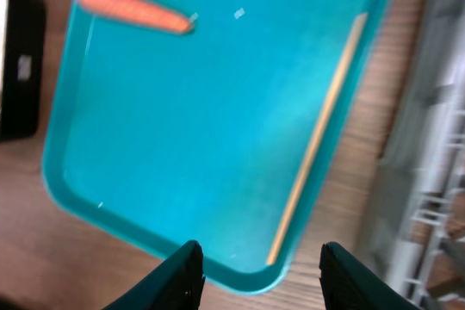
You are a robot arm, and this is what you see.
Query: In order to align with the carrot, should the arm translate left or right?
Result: Confirmed: left.
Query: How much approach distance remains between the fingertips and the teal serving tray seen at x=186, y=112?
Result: 20.2cm.
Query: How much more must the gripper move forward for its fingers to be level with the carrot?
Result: Something like 22.5cm.
